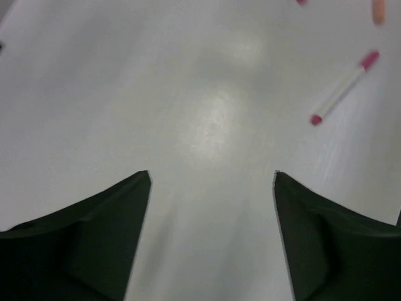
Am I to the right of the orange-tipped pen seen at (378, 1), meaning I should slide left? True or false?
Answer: False
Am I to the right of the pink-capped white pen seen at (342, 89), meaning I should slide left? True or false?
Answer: False
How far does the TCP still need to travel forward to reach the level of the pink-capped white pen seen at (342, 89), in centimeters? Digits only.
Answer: 18
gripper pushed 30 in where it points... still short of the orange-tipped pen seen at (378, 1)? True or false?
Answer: False
